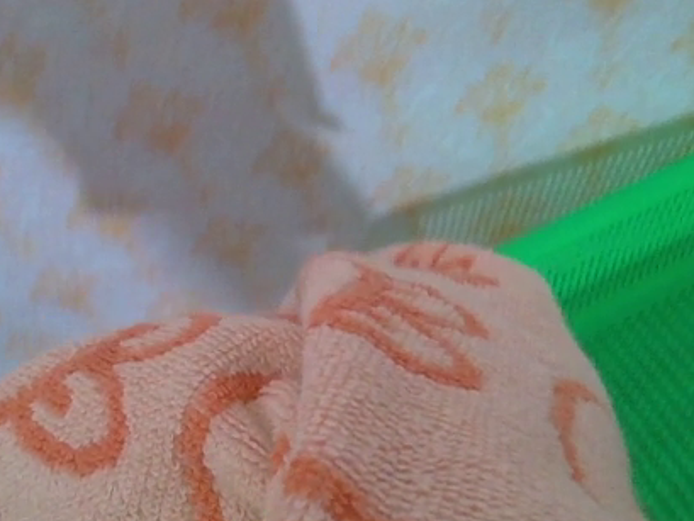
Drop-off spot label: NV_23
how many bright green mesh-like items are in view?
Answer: Just one.
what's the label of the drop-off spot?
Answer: The drop-off spot is labelled NV_23.
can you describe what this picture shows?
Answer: A close-up of a bunched pale peach towel with orange designs, next to a bright green perforated plastic item, over a pale surface with a faded orange-yellow pattern and a shadow across it.
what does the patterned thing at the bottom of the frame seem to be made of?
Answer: It looks like soft looped terry cloth.
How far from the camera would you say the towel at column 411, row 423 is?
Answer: 7.6 cm
